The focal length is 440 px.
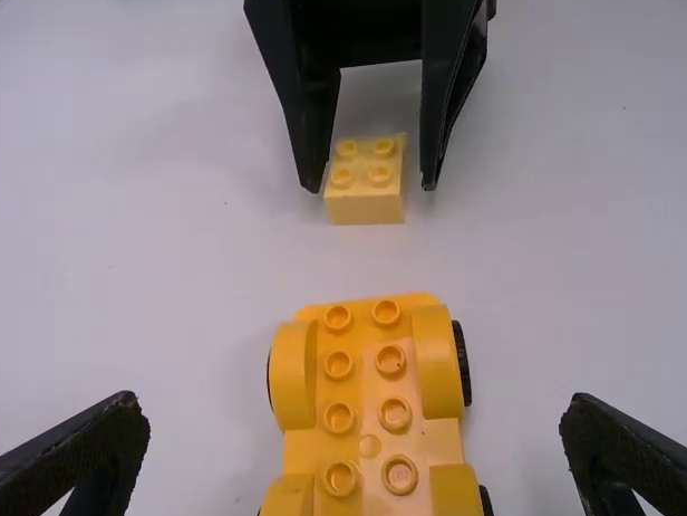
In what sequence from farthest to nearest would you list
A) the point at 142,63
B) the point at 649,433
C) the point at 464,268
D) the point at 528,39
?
the point at 142,63 > the point at 528,39 > the point at 464,268 > the point at 649,433

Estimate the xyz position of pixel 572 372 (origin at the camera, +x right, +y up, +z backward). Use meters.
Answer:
(0.076, -0.038, -0.142)

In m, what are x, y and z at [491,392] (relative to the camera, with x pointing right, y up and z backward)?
(0.049, -0.045, -0.144)

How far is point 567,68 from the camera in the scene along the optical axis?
226 millimetres

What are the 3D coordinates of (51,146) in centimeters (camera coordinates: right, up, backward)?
(-19.4, 7.4, -29.0)

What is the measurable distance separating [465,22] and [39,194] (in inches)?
10.04

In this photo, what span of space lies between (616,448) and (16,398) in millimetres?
216

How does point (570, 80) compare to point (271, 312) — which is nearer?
point (271, 312)

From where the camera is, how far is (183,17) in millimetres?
361

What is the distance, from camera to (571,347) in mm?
147

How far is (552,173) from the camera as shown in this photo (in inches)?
7.46

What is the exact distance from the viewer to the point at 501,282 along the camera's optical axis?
0.166 meters

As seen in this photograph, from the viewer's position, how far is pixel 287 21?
0.552ft

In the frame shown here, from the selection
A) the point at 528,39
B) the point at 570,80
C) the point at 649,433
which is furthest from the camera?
the point at 528,39

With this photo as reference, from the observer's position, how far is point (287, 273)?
0.623ft

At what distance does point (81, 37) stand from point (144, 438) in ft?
1.357

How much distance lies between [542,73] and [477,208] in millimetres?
99

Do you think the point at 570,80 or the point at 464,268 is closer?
the point at 464,268

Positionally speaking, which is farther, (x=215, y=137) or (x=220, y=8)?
(x=220, y=8)

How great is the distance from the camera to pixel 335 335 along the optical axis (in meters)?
0.144

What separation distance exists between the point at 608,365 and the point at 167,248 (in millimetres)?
192

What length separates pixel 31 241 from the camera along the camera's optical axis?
0.239m

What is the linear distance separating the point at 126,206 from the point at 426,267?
168 millimetres
